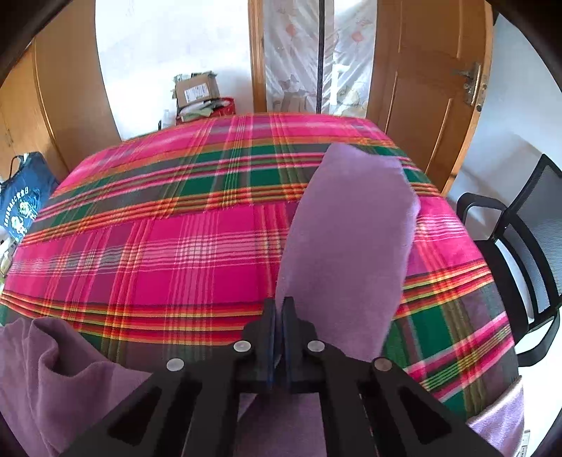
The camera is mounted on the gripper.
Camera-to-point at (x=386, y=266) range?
0.154 m
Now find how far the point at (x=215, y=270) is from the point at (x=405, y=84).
1.264 m
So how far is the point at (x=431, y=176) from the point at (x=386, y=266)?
0.878 m
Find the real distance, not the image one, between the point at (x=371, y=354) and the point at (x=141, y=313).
0.169 m
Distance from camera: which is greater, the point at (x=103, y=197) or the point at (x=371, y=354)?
the point at (x=103, y=197)
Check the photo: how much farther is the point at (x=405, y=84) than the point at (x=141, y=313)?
0.601 m
